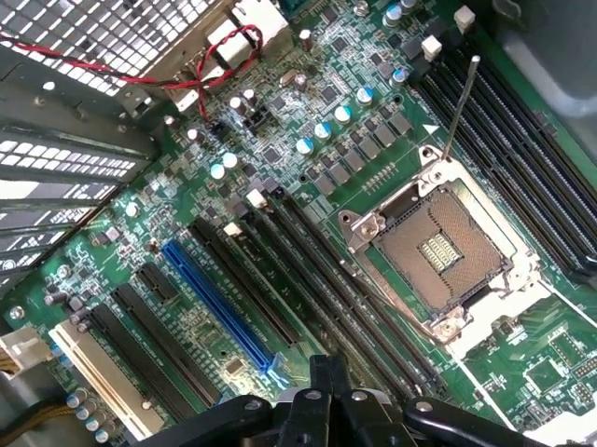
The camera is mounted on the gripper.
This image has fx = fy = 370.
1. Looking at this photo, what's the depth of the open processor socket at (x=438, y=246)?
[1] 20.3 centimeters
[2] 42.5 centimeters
1
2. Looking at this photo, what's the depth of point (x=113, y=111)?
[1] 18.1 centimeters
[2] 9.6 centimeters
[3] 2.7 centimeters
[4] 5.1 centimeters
1
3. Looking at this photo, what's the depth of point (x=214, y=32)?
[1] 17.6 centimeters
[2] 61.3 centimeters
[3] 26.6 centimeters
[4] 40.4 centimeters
1
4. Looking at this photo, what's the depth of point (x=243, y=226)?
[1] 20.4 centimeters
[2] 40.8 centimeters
1
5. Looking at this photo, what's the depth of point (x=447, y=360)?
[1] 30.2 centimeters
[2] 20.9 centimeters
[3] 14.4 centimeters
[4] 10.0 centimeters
2
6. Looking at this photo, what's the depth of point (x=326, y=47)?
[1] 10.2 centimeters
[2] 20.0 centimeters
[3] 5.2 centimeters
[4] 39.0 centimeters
2
